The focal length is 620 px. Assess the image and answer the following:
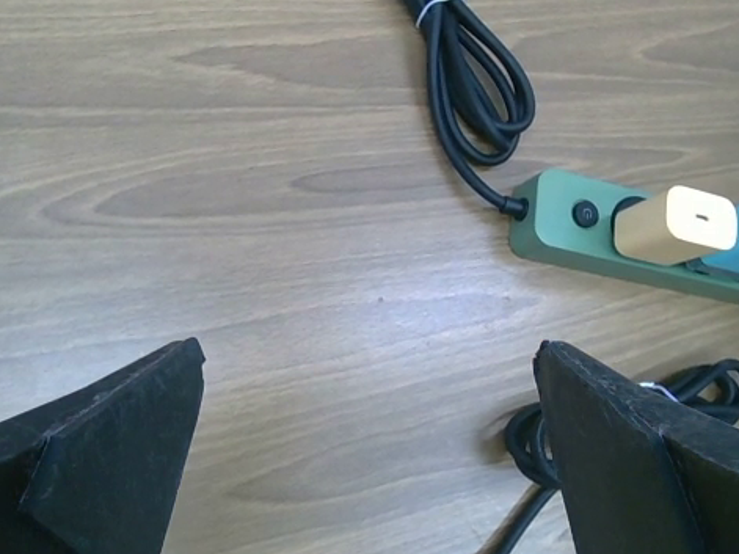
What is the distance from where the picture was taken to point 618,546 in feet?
0.320

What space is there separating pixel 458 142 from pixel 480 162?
17mm

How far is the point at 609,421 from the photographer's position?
3.98 inches

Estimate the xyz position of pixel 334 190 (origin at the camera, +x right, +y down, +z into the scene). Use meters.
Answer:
(-0.018, -0.046, 0.329)

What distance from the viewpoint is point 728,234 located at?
29.5 cm

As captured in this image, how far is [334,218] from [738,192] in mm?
279

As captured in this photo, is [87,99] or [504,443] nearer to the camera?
[87,99]

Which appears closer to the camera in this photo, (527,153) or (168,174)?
(168,174)

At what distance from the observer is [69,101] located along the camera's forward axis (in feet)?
0.991

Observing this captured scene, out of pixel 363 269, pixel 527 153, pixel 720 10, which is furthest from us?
pixel 720 10

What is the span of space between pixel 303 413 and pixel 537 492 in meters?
0.134

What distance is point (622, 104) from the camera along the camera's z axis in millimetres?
390

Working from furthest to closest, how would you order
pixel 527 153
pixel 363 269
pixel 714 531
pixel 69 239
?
pixel 527 153
pixel 363 269
pixel 69 239
pixel 714 531

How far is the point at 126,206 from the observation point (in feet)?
0.983

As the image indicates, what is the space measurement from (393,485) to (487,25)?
0.898ft

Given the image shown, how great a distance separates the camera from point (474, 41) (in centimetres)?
34.8

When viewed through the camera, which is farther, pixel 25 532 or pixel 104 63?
pixel 104 63

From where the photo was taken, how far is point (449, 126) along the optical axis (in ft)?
1.108

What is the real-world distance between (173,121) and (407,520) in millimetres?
232

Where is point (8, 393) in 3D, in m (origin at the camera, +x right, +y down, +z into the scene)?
(-0.158, 0.051, 0.272)

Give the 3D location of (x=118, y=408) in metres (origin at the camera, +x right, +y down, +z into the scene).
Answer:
(-0.043, 0.023, 0.107)

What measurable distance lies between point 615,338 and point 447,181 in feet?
0.446

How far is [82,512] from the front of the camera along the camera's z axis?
95 mm
